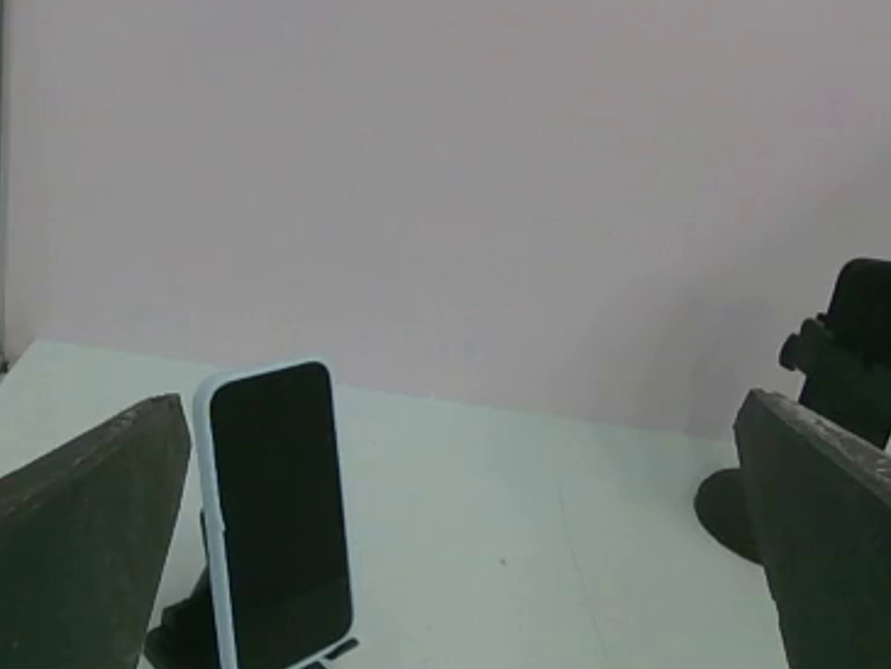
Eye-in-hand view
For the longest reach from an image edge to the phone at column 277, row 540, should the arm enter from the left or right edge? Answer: right
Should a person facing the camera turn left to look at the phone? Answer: no
